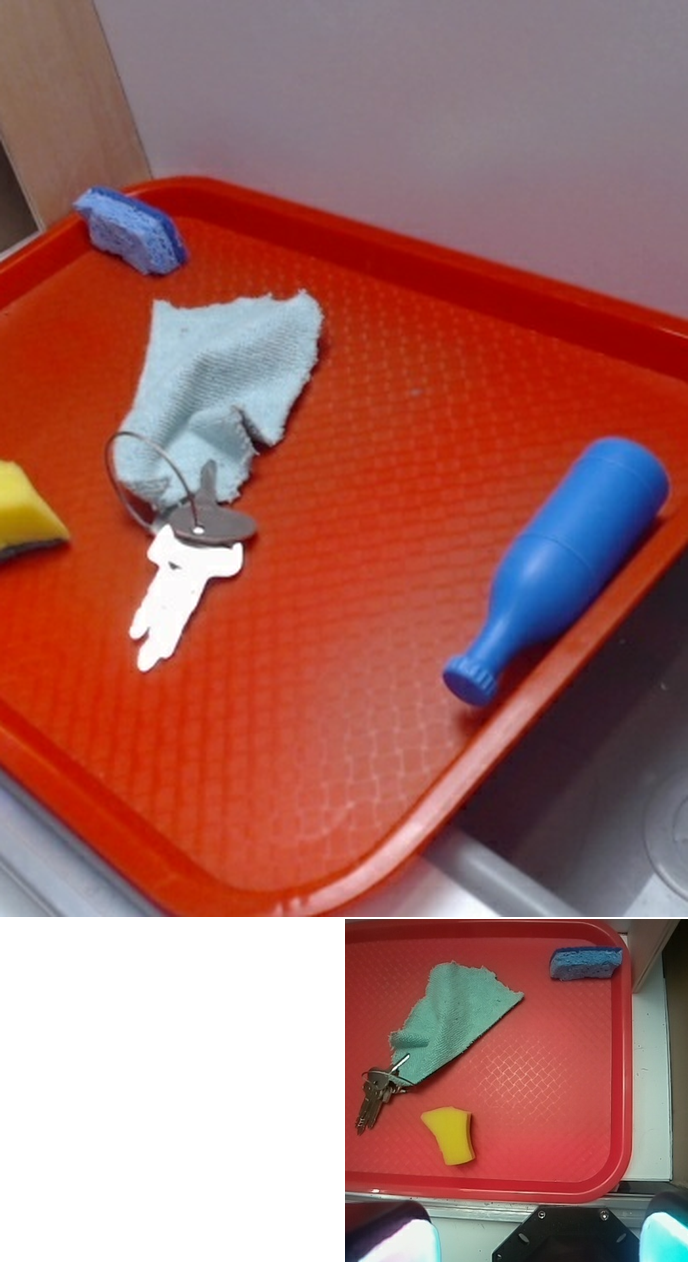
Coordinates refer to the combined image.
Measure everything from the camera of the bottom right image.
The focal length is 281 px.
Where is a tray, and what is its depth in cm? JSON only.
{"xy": [617, 1079], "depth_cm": 28.6}
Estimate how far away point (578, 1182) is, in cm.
28.3
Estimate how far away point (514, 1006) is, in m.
0.30
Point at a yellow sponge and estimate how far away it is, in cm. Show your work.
Location: (450, 1133)
Endpoints: (445, 1106), (450, 1165)
Apparent size = √((450 - 445)² + (1165 - 1106)²) = 59 px
True size ≈ 5.5 cm
Depth = focal length · true size / apparent size = 281 · 5.5 / 59 = 26.2 cm
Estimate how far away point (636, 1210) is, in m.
0.28
